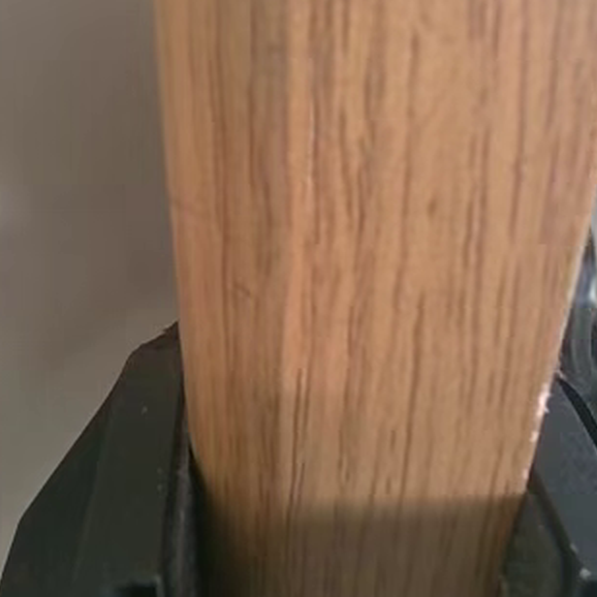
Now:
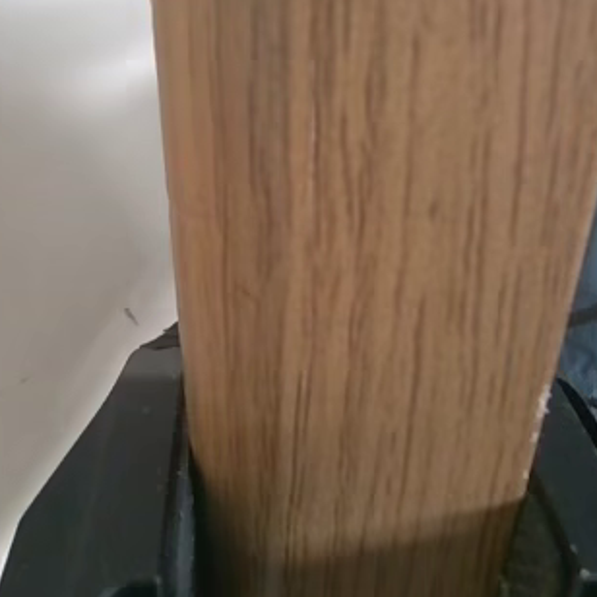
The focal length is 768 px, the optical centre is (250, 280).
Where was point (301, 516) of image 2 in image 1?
moved
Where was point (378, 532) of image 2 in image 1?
moved
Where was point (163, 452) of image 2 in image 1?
on the gripper
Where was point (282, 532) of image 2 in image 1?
moved
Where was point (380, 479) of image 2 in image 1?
moved
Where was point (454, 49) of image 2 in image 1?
moved
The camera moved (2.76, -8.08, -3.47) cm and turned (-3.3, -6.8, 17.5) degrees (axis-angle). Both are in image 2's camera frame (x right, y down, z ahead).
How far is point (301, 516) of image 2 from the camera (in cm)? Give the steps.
Match in image 1: it moved, so can't triangulate
Depth by eye: about 6.2 cm
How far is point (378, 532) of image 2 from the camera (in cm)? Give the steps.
Match in image 1: it moved, so can't triangulate
Depth by eye: about 6.3 cm
